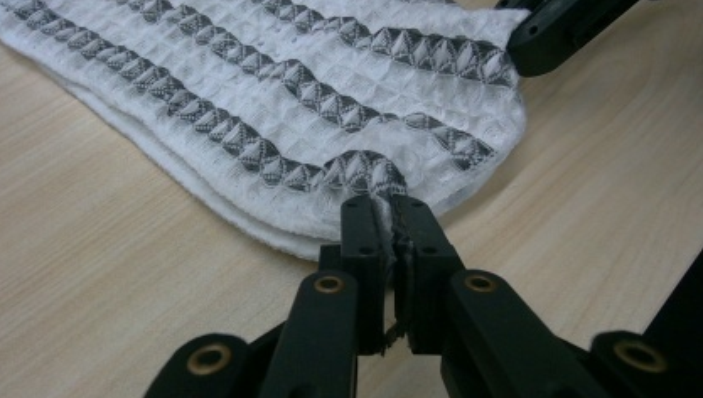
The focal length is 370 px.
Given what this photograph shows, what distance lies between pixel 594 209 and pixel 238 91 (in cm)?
15.2

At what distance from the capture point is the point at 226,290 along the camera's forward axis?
12.4 centimetres

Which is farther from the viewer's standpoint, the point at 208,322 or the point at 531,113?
the point at 531,113

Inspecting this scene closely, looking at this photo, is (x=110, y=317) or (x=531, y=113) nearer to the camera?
(x=110, y=317)

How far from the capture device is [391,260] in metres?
0.085

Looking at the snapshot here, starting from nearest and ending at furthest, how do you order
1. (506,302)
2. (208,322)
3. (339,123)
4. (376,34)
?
(506,302)
(208,322)
(339,123)
(376,34)

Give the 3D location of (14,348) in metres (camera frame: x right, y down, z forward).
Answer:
(-0.109, 0.048, 0.118)

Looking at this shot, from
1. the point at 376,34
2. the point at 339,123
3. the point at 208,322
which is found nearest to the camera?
the point at 208,322

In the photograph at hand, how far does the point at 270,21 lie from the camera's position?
7.32 inches

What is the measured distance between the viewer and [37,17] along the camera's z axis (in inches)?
7.74

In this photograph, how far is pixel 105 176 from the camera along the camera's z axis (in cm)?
14.7

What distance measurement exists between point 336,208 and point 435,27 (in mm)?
100

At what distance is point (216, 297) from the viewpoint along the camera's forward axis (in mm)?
123

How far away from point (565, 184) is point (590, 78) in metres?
0.060

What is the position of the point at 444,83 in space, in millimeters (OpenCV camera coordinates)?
(37, -46, 145)

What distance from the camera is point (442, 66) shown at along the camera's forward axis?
14.8cm

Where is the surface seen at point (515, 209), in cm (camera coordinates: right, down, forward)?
(6.0, 0.4, 13.4)

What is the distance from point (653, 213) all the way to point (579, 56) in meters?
0.081

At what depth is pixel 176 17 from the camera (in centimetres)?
19.2

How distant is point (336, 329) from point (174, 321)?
0.280 feet

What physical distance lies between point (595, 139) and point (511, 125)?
0.152 ft

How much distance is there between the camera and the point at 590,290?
0.120 metres

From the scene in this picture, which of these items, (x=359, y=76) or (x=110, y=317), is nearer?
(x=110, y=317)
